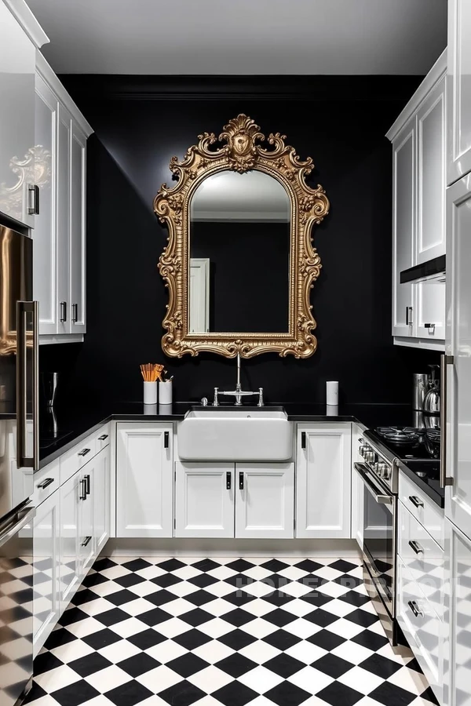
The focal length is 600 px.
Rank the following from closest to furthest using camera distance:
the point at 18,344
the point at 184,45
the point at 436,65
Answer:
the point at 18,344 < the point at 436,65 < the point at 184,45

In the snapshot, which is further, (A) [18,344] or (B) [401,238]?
(B) [401,238]

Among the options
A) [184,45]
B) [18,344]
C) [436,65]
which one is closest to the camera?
[18,344]

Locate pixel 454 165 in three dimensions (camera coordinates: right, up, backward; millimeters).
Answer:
(604, 517, -1657)

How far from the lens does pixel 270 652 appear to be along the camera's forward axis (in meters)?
2.48

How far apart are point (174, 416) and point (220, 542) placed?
84 centimetres

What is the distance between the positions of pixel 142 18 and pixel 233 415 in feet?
7.29

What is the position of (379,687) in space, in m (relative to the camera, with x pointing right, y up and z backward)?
(0.54, -1.25, -2.23)

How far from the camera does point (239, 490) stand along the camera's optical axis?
3465 mm

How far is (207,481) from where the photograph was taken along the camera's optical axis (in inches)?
137

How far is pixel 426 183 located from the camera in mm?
3061

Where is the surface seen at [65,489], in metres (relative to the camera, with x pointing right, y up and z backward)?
(-0.73, -0.59, -2.58)

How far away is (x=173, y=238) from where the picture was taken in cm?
386

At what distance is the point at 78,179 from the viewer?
3.62m

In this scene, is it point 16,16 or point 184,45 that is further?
point 184,45

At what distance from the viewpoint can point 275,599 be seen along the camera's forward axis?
297cm

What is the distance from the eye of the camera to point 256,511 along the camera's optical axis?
11.4ft

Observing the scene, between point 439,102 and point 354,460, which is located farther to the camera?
point 354,460

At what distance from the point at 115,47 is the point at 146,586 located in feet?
9.79

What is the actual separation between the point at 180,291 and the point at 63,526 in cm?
179

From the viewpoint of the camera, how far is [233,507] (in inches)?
137

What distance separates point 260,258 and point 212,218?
40 cm

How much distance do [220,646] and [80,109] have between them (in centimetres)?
325
